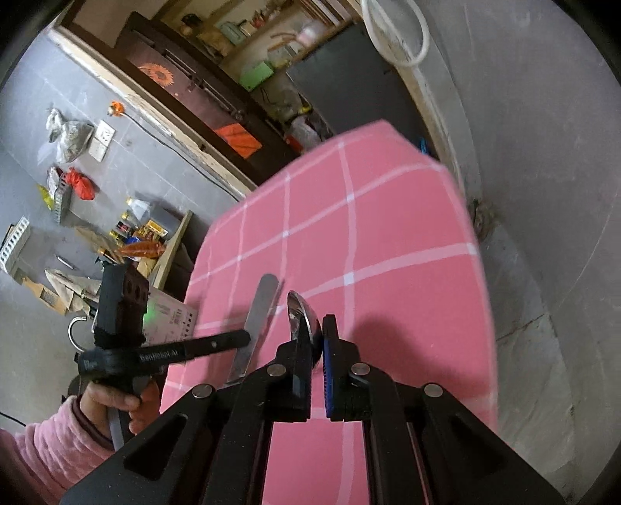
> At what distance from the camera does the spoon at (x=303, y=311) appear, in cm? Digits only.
11.4
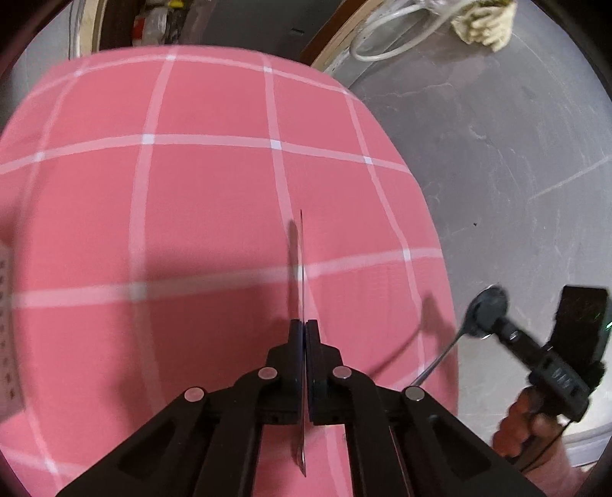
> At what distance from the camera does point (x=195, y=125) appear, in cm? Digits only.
14.3
